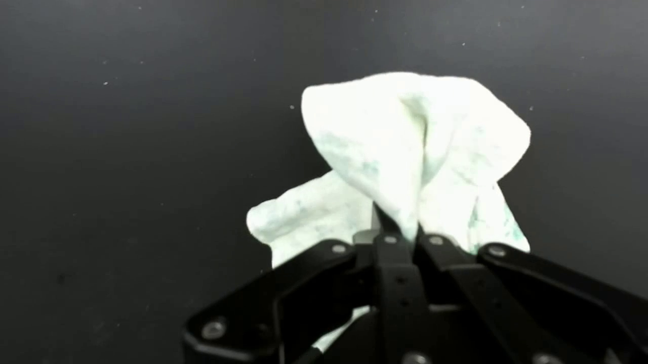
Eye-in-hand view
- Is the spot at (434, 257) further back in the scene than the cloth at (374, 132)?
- no
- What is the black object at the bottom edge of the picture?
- A robotic gripper.
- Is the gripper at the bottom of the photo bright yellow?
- No, it is black.
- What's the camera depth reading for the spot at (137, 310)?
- Roughly 27.3 centimeters.
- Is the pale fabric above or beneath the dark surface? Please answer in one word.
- Above
